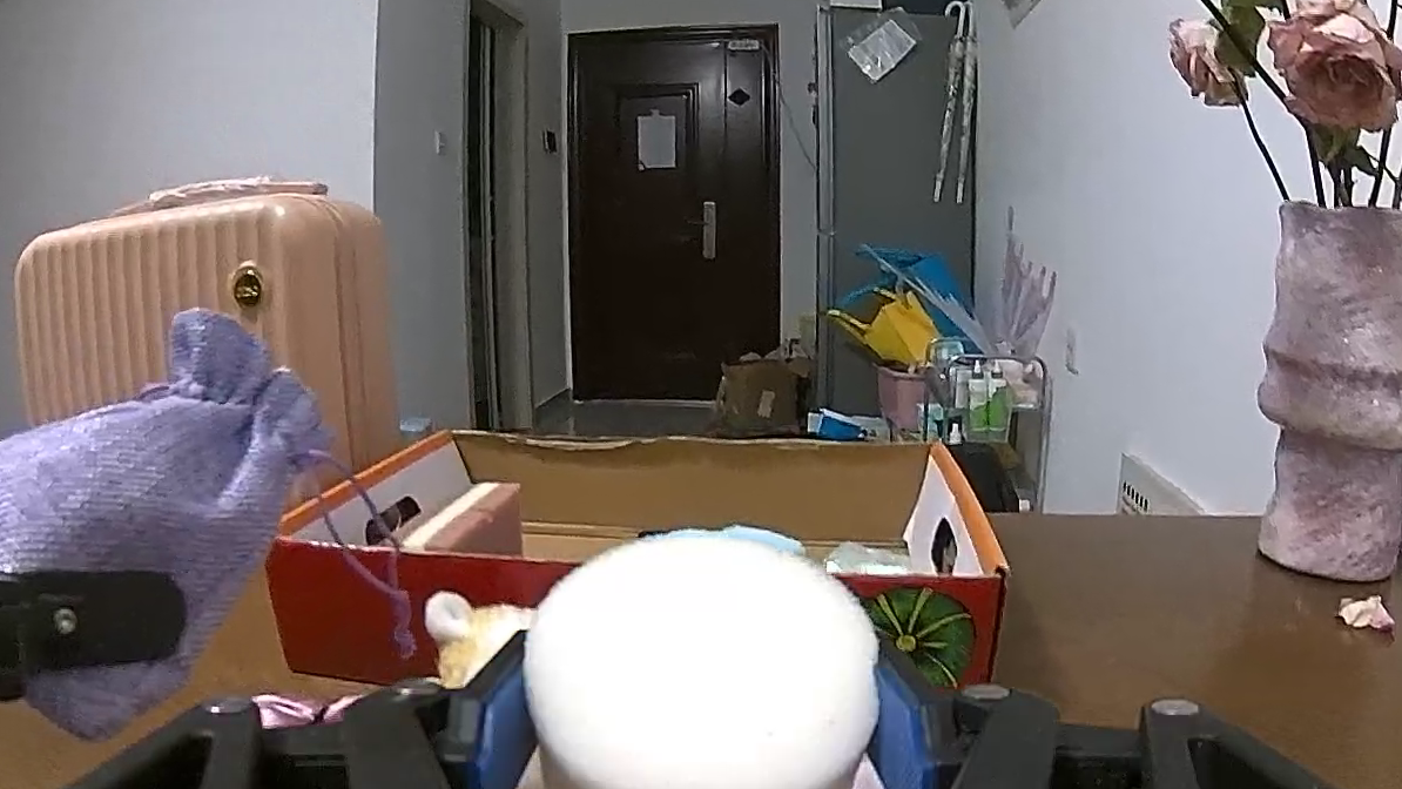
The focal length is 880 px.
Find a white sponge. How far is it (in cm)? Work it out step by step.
Pixel: (696, 675)
Endpoints: (531, 712), (876, 712)
Apparent span = 876 − 531 = 345 px
True span ≈ 4.9 cm
Depth = focal length × true span ÷ apparent span = 880 × 4.9 ÷ 345 = 12.5 cm
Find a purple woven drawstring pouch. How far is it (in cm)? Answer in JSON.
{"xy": [174, 479], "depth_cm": 17.5}
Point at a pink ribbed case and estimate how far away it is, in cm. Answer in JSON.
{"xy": [291, 262], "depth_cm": 51.3}
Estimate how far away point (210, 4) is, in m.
2.526
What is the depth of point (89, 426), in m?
0.166
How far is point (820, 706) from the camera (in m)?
0.117
